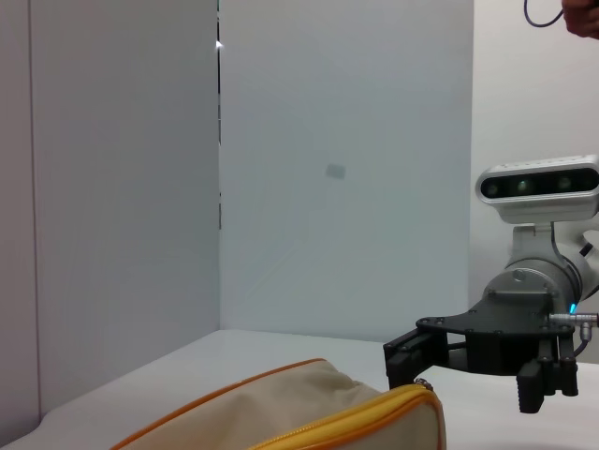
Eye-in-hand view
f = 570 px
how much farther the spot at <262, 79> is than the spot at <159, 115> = 136 mm
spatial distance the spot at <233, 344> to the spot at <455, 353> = 528 mm
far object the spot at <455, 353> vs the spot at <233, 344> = The spot at <233, 344>
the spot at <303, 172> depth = 919 mm
